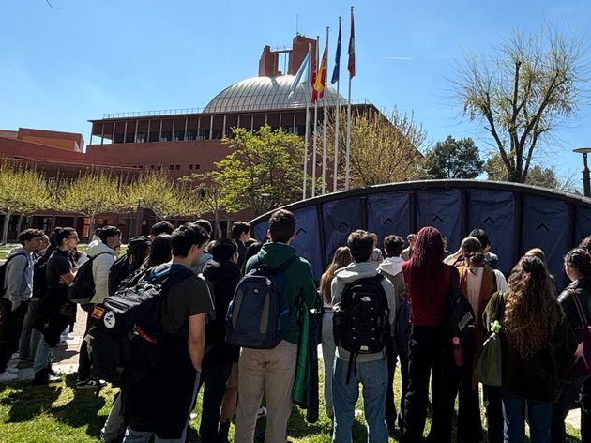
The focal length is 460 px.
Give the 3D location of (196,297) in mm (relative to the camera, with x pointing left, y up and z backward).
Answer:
(624, -483, -3378)

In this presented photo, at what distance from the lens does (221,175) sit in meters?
32.3

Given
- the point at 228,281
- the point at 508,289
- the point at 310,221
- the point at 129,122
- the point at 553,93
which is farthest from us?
the point at 129,122

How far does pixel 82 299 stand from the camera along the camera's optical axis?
20.1ft

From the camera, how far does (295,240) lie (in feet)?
42.8

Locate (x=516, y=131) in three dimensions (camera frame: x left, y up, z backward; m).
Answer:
(-11.05, 4.45, -20.85)

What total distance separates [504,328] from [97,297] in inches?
188

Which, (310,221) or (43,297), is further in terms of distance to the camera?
(310,221)

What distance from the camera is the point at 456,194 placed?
9.87 meters

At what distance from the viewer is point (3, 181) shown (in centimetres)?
3839

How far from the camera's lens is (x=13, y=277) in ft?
22.9

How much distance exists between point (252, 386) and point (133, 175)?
54989mm

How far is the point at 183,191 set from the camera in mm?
46468

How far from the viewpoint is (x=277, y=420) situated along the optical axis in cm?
376

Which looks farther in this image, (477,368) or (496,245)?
(496,245)

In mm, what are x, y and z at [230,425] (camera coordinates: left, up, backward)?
(597, -2079, -5305)

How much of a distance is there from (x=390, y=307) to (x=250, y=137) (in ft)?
87.9

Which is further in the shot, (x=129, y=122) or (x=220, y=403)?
(x=129, y=122)

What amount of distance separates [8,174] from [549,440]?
44.6 metres

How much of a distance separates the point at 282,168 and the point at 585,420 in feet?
84.1

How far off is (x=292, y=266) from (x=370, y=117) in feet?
87.6

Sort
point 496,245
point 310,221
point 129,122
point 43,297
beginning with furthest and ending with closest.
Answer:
point 129,122 > point 310,221 > point 496,245 > point 43,297

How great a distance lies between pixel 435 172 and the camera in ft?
106
